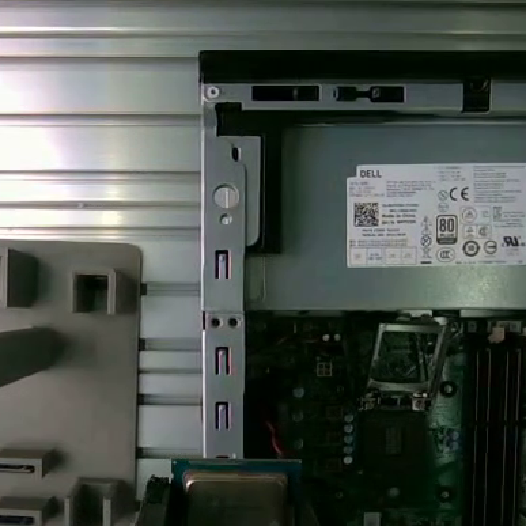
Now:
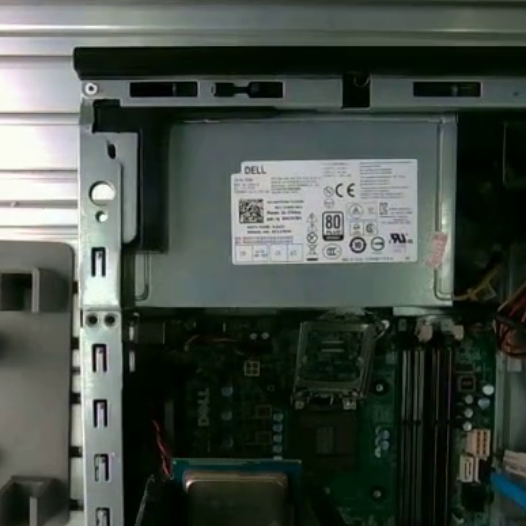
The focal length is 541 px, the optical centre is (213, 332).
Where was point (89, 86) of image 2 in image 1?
[211, 89]
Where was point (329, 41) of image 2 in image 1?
[398, 44]
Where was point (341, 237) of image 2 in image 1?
[455, 240]
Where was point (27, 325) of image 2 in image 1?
[95, 326]
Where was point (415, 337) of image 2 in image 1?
[485, 339]
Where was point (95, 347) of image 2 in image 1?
[218, 350]
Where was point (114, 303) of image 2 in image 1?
[237, 306]
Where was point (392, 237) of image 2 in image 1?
[504, 240]
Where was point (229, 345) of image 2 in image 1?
[303, 347]
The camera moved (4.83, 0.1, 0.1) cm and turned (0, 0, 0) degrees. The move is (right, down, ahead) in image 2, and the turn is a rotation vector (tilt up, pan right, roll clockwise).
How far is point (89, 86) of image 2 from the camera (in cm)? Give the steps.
Match in image 1: (211, 89)
Lens distortion: small
Without the rotation = (211, 89) rotated by (0, 0, 0) degrees = (211, 89)
Parallax in x = 211 - 89 = 122 px
Pixels from centre = 211 - 213 = -2 px
Depth = (focal length * move right - pixels from centre * move ahead) / parallax = (541 * 4.83 - (-2) * 0.1) / 122 = (2613.03 - (-0.2)) / 122 = 2613.23 / 122 = 21.4 cm
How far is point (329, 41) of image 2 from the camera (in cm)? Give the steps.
Match in image 1: (398, 44)
Lens distortion: small
Without the rotation = (398, 44) rotated by (0, 0, 0) degrees = (398, 44)
Parallax in x = 398 - 329 = 69 px
Pixels from centre = 398 - 213 = 185 px
Depth = (focal length * move right - pixels from centre * move ahead) / parallax = (541 * 4.83 - 185 * 0.1) / 69 = (2613.03 - 18.5) / 69 = 2594.53 / 69 = 37.6 cm
